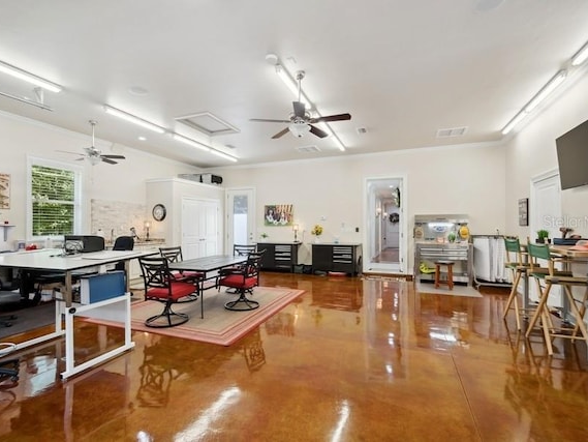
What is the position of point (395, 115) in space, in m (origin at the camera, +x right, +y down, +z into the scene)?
(1.72, -1.81, 5.26)

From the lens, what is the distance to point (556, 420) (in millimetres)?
2164

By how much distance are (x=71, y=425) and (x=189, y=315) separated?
2.39 m

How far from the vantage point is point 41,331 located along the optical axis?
3.69m

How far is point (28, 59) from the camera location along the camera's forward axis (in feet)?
10.9

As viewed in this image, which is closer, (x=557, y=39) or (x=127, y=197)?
(x=557, y=39)

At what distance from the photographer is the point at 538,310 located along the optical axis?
351cm

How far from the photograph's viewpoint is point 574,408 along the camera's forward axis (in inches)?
90.9

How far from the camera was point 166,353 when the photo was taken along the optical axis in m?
3.14

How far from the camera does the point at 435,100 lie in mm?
4660

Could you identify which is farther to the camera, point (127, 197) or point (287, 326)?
point (127, 197)

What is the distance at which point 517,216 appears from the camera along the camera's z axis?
6.18 metres

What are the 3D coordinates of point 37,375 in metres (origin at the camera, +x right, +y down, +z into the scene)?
(-2.34, 1.40, 2.67)

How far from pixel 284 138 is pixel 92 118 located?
3.57 metres

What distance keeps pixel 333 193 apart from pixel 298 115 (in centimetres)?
468

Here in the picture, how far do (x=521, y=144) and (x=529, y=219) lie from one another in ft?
4.99

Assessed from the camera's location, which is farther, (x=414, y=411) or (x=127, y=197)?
(x=127, y=197)

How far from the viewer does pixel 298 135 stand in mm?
4228

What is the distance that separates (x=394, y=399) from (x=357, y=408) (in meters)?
0.34

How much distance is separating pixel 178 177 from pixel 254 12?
623 cm

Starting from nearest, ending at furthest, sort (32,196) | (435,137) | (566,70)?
(566,70) → (32,196) → (435,137)

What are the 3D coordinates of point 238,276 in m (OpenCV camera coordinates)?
(-0.91, 0.90, 4.84)

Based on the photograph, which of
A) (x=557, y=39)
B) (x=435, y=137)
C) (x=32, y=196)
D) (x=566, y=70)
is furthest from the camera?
(x=435, y=137)
